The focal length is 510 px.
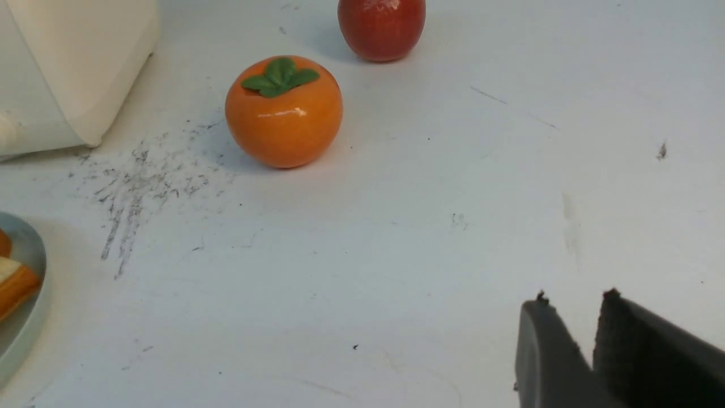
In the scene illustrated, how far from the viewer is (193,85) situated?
48.3 centimetres

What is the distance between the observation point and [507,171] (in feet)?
1.13

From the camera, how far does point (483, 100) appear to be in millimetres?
411

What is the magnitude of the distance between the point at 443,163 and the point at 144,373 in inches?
8.76

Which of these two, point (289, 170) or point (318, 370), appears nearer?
point (318, 370)

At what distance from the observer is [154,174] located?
384 millimetres

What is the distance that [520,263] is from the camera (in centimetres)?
28.4

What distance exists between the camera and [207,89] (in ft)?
1.55

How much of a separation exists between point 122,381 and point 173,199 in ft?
0.46

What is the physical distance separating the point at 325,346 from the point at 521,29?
0.38 meters

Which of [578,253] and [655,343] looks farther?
[578,253]

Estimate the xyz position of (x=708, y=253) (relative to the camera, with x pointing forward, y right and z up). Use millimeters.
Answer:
(275, 179, -21)

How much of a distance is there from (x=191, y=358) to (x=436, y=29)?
1.297ft

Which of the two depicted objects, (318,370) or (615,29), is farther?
(615,29)

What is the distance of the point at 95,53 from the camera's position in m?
0.39

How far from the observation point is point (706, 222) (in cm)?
29.1

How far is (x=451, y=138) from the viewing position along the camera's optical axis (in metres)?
0.38

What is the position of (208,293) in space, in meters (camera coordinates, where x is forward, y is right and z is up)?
(0.293, -0.094, -0.045)

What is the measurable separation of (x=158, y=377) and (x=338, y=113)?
0.20 meters

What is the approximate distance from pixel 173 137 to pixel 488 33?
306mm

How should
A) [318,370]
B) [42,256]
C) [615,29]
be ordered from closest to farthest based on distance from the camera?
1. [318,370]
2. [42,256]
3. [615,29]

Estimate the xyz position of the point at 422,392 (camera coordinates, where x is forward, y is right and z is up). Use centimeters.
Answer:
(23.5, 2.3, -8.2)

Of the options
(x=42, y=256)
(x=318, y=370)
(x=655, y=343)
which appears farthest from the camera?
(x=42, y=256)
